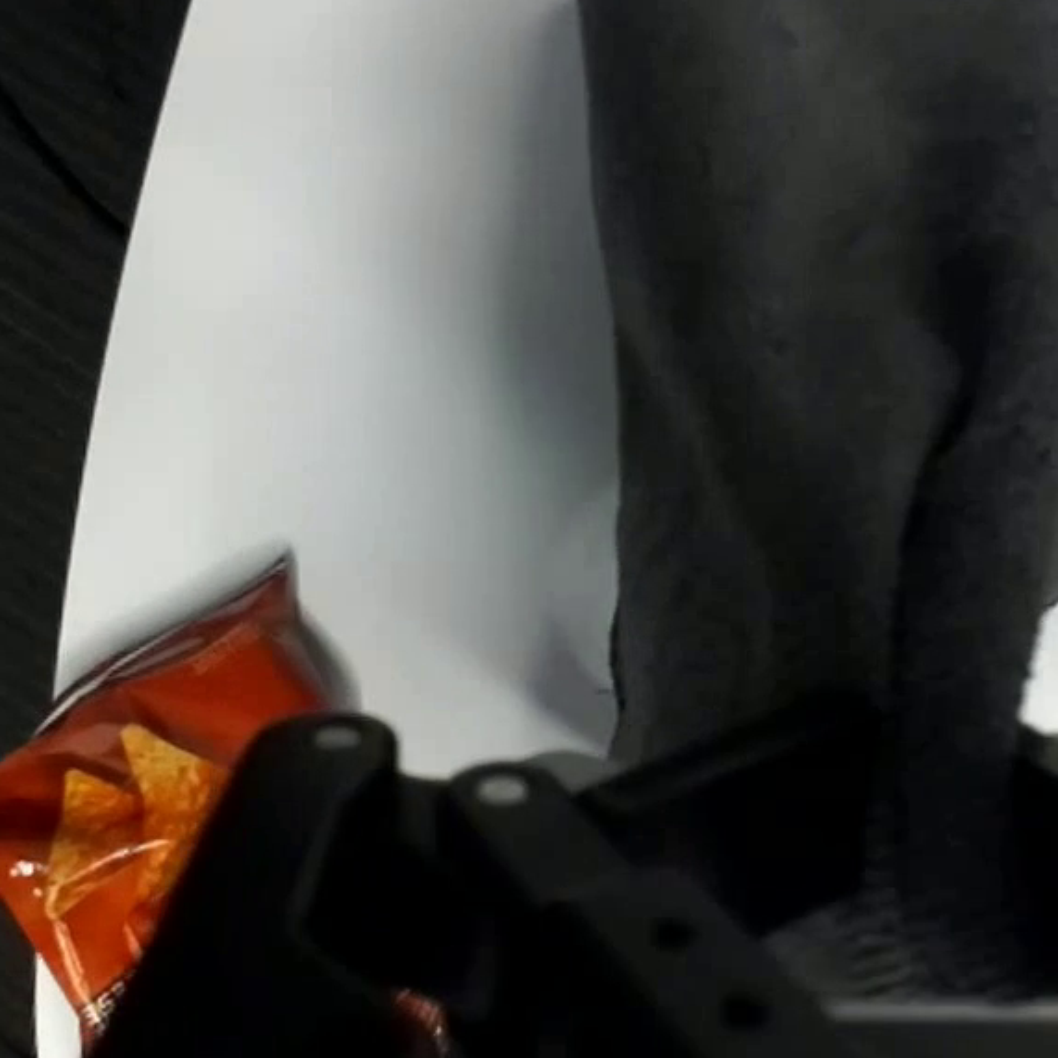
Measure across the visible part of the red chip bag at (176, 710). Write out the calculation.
Real span ≈ 11.4 cm
Edge pixels: (21, 930), (283, 560)
Apparent span = √((283 - 21)² + (930 - 560)²) = 453 px
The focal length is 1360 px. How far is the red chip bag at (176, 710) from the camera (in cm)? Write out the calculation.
Distance from the camera = focal length · real span / apparent span = 1360 · 11.4 / 453 = 34.2 cm
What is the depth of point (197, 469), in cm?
34.2
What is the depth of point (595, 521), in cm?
33.2
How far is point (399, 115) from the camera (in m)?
0.32
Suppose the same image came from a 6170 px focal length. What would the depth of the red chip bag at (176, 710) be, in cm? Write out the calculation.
Distance from the camera = focal length · real span / apparent span = 6170 · 11.4 / 453 = 155.3 cm
